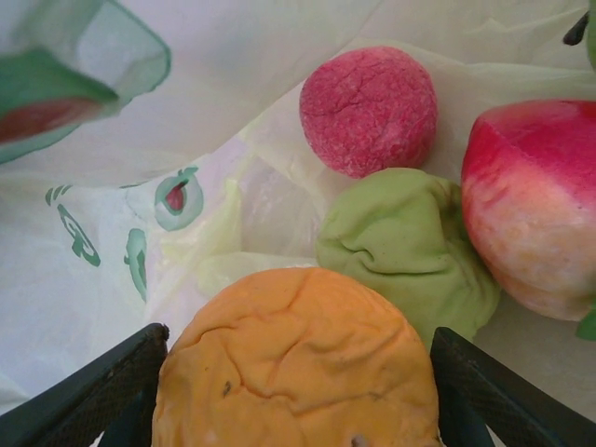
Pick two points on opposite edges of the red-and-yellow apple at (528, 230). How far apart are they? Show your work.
Physical size ≈ 5.6 cm
Edge pixels: (528, 101), (528, 307)
Apparent size = 307 - 101 = 206 px
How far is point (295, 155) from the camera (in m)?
0.242
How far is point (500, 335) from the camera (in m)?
0.127
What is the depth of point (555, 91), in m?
0.140
